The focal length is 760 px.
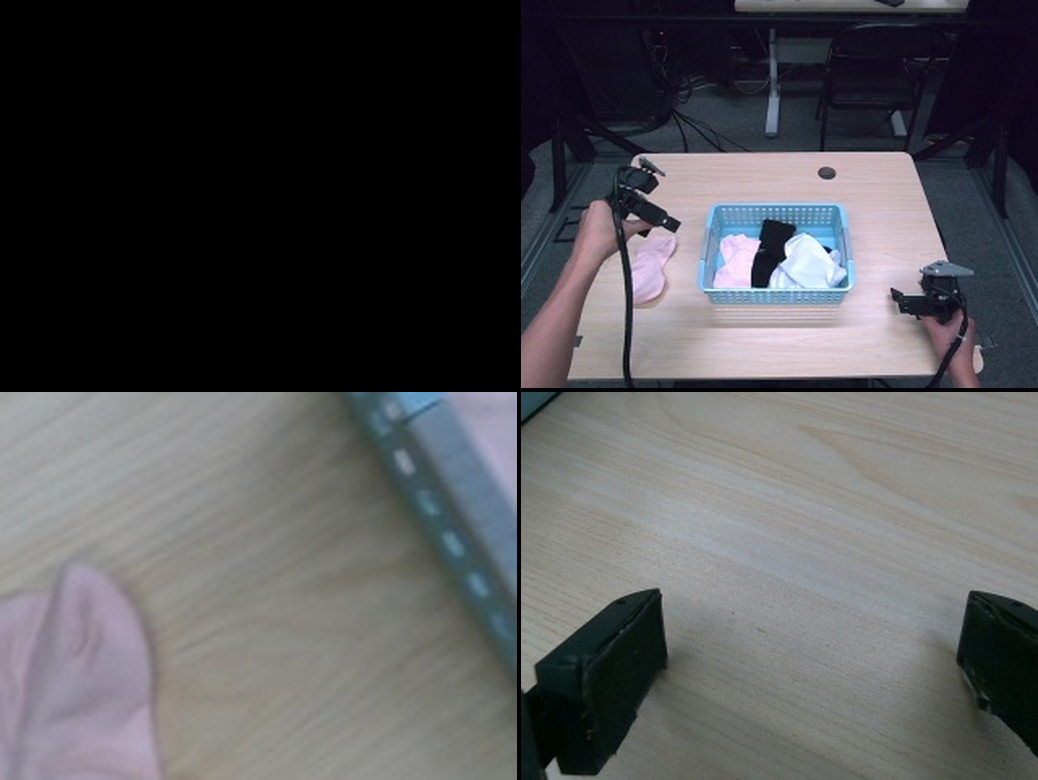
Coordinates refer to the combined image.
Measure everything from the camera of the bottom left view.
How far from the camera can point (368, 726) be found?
259mm

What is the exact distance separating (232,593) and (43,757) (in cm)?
8.5

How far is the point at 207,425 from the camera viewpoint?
10.50 inches

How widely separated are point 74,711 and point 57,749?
1.4 cm

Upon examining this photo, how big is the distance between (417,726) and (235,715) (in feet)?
0.20

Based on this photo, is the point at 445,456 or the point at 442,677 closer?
the point at 445,456

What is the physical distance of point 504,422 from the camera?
0.848 ft

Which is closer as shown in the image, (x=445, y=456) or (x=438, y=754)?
(x=445, y=456)

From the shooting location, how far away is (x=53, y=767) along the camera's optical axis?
25.0 centimetres

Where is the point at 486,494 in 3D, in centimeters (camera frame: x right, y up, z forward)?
(5.4, 2.1, 18.4)

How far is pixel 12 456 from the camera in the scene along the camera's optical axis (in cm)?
26.1

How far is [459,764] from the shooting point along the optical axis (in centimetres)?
25.9

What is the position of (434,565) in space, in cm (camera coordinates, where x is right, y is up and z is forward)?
(6.0, 0.7, 26.6)

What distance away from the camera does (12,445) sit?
0.858 feet

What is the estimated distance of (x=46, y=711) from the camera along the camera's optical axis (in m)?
0.25

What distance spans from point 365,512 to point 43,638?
0.12 metres

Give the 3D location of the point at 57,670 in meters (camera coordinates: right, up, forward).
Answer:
(-0.069, -0.029, 0.254)

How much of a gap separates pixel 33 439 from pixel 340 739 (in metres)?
0.15

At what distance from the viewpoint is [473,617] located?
0.27m
